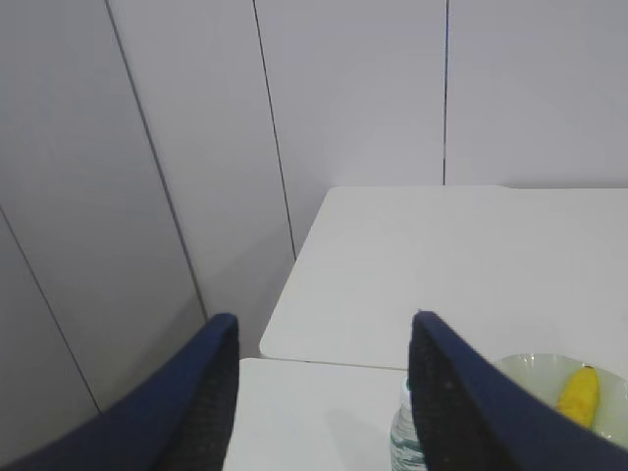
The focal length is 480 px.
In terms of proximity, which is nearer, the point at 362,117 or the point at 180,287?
the point at 362,117

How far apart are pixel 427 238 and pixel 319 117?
0.392m

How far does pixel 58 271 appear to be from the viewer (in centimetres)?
104.0

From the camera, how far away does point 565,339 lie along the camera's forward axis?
68.1 cm

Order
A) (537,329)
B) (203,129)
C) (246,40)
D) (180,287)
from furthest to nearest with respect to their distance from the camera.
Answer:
(180,287), (203,129), (246,40), (537,329)

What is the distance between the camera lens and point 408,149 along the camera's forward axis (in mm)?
1128

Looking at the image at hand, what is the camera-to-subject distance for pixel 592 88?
38.74 inches

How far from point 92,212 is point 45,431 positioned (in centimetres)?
47.4

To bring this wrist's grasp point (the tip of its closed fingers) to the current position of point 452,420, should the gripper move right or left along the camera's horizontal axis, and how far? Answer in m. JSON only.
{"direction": "right", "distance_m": 0.023}

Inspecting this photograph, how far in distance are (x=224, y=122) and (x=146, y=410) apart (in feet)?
3.812

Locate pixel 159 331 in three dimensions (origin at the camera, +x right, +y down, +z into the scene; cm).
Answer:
(-43.6, 31.4, 136.2)

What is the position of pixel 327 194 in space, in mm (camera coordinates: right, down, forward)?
(31, -60, 1183)

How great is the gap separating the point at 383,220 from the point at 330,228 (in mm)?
116

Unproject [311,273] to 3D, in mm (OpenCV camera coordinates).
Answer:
(-6, 100, 894)

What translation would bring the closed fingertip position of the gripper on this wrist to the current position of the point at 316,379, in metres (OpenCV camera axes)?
(0.000, 0.189, 0.546)

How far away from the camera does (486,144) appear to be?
1.087 m

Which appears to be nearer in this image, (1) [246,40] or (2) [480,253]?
(2) [480,253]

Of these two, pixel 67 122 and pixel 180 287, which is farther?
pixel 180 287

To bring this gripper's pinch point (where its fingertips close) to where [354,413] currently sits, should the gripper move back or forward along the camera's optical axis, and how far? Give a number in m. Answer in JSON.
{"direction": "forward", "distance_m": 0.489}

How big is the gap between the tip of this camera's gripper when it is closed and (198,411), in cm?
4.1

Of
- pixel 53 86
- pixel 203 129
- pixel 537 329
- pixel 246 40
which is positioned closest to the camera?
pixel 537 329

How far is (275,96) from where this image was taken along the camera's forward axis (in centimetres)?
112.9

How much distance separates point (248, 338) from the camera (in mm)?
1560

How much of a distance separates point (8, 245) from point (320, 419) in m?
0.701

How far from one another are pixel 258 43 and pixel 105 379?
2.885ft

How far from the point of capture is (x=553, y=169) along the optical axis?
1.084m

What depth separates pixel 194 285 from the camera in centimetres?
149.9
